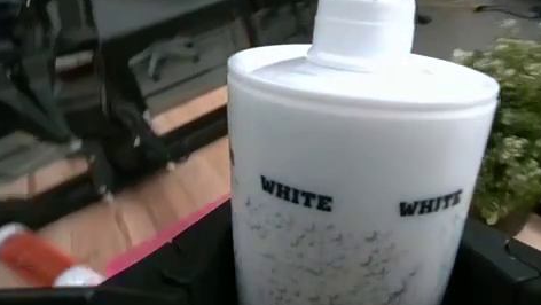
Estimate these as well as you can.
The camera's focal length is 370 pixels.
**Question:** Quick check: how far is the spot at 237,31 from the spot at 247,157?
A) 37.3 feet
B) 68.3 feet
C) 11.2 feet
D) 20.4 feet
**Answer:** C

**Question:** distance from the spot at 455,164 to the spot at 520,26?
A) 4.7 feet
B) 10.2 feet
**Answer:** B

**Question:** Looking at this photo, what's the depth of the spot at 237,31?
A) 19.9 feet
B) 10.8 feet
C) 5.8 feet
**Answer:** B

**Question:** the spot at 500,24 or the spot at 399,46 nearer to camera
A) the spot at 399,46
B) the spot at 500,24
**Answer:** A

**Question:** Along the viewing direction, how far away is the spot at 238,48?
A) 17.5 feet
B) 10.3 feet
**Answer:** B

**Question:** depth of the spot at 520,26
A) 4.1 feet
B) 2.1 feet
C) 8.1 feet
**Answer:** C

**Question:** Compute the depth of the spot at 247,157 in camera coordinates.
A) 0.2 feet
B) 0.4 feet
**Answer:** A

